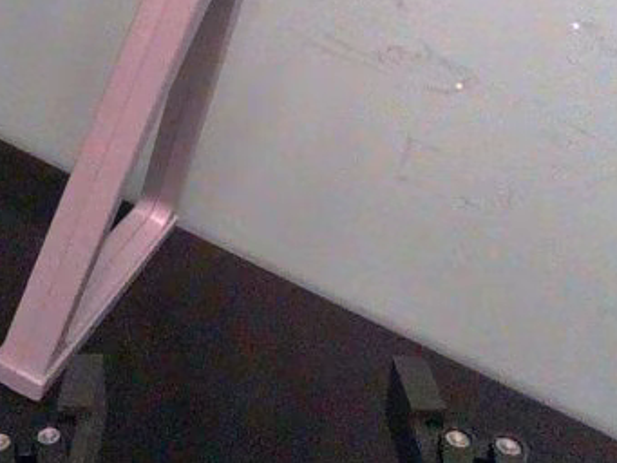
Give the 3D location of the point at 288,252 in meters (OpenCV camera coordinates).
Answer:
(-0.014, 0.012, 0.454)

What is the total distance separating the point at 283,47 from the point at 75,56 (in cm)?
13.0

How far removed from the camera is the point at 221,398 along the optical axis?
0.351 meters

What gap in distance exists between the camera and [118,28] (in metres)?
0.404

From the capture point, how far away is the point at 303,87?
405 millimetres

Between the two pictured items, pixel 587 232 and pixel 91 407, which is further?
pixel 587 232

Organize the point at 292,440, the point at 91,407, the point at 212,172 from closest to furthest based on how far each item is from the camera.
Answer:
the point at 91,407
the point at 292,440
the point at 212,172

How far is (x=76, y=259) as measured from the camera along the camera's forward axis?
0.276m

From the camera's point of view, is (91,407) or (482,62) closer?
(91,407)

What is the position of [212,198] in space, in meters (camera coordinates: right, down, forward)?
(-0.060, -0.021, 0.444)

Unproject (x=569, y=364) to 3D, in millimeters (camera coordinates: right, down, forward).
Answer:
(155, 78, 464)

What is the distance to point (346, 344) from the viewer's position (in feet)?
1.401

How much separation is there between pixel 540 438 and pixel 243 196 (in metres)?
0.219

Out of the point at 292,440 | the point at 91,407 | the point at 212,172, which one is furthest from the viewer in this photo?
the point at 212,172

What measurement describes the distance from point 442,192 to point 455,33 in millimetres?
92

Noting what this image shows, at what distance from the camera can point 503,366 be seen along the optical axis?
47.0 cm

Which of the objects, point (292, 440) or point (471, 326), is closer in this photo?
point (292, 440)

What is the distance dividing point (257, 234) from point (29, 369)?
188 millimetres

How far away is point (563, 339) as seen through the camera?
0.456 m

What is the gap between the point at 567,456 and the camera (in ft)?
1.429

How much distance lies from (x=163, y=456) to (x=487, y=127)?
0.789 feet

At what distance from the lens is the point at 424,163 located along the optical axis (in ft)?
1.370

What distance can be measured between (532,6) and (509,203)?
111 mm
